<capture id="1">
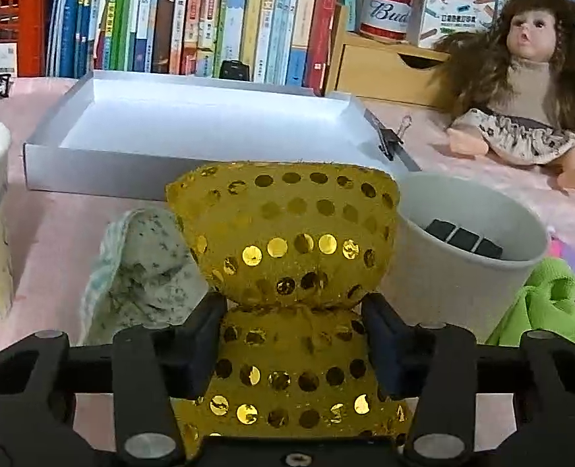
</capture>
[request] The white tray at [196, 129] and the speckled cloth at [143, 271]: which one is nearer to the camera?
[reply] the speckled cloth
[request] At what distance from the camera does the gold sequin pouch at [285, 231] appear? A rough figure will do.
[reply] 126mm
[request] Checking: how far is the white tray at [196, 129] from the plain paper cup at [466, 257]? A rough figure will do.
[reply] 345mm
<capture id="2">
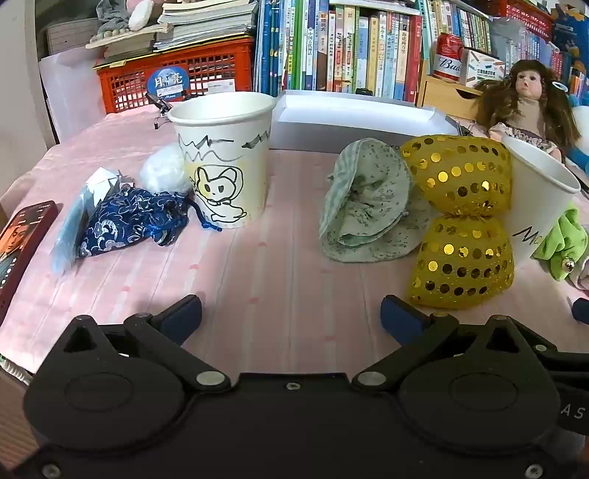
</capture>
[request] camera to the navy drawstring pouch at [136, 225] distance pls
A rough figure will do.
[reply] 180mm
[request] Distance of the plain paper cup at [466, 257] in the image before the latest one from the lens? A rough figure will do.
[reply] 175mm
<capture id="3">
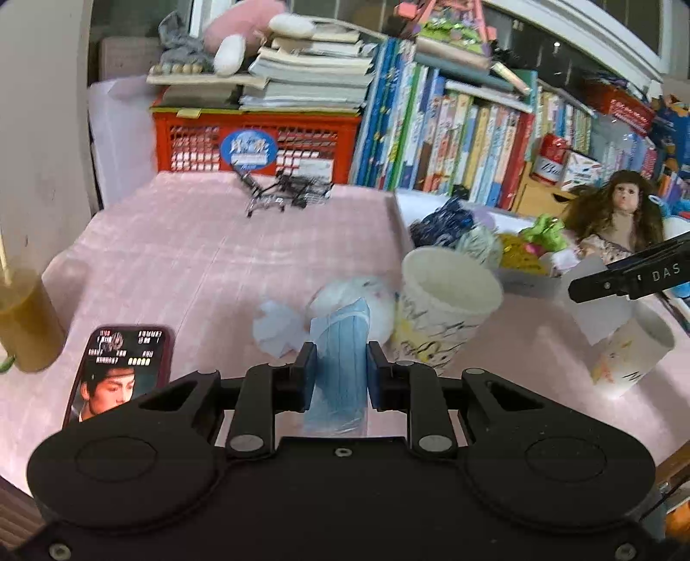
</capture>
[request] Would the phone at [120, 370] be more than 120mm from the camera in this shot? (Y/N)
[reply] Y
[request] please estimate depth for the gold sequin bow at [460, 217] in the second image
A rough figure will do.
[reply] 143mm
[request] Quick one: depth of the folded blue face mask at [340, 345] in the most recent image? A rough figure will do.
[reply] 131mm
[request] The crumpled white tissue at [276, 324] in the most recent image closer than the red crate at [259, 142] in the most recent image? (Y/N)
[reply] Y
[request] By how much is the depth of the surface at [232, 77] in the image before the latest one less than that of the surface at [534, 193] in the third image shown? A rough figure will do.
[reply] 120mm
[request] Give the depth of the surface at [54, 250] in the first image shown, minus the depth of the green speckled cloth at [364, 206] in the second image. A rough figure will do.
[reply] 86mm
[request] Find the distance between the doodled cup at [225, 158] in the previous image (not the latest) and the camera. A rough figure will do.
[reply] 167mm
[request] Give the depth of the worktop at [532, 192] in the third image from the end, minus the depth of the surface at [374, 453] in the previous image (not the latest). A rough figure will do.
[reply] 434mm
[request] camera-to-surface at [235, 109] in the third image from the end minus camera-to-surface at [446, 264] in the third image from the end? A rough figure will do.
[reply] 347mm
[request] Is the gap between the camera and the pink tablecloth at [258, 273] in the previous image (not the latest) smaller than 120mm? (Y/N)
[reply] N
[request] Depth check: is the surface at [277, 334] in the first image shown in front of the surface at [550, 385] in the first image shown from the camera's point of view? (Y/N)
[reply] N
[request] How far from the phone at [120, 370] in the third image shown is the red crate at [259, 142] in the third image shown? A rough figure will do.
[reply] 455mm
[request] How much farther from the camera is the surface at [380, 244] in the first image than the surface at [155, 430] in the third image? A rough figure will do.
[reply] 76mm
